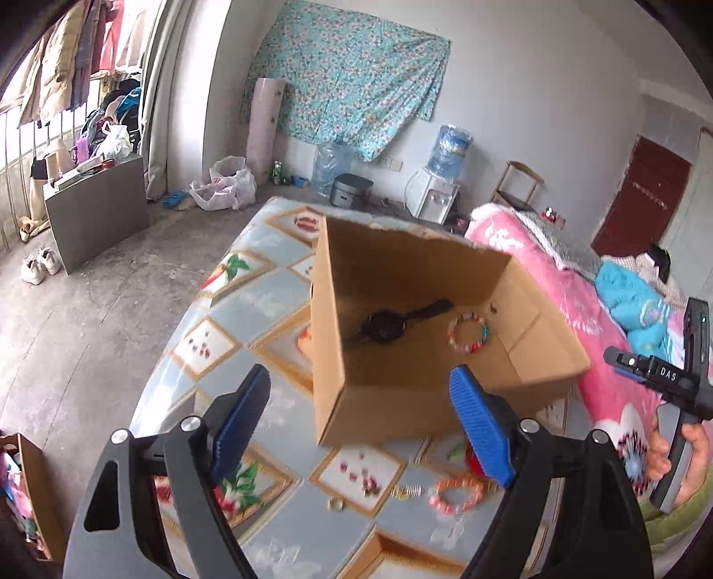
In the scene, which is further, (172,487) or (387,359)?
(387,359)

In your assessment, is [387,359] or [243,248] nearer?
[387,359]

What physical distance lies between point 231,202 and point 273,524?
1.564 m

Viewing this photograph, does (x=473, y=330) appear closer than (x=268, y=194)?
Yes

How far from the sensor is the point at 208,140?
1.260 metres

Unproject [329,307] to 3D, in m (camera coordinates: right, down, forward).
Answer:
(-0.020, 0.006, 0.206)

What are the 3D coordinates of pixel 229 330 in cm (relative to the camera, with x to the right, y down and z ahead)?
(-14.4, 3.4, 28.6)

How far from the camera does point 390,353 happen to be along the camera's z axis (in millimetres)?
322

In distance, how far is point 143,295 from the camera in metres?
0.820

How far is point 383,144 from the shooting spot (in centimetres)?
175.5

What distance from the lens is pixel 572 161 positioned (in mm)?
1679

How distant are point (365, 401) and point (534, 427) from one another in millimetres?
109

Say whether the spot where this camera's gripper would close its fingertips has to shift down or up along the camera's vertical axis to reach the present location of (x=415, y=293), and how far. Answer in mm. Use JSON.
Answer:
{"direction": "up", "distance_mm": 44}

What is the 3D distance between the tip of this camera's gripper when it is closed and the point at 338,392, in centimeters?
3.3

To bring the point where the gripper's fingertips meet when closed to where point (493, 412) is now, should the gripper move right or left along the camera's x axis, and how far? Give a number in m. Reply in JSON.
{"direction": "right", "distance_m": 0.045}

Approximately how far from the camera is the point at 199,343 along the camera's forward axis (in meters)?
0.262

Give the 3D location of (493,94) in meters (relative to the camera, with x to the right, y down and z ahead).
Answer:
(1.040, -1.558, 1.443)

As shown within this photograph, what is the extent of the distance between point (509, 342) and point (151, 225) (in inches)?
63.38

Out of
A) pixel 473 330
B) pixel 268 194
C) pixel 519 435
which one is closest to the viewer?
pixel 519 435

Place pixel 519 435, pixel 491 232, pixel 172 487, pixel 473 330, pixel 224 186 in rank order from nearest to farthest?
1. pixel 172 487
2. pixel 519 435
3. pixel 473 330
4. pixel 491 232
5. pixel 224 186

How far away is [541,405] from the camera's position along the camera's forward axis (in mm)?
261

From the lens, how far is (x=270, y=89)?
131.0 cm

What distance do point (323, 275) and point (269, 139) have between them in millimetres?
1793

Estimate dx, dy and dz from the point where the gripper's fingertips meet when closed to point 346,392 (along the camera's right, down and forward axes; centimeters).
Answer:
(-0.6, 1.8, 1.9)

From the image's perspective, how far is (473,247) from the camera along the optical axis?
1.183 ft

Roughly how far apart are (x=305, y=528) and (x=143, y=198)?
1.497m

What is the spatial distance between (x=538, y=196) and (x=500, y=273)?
2.304 metres
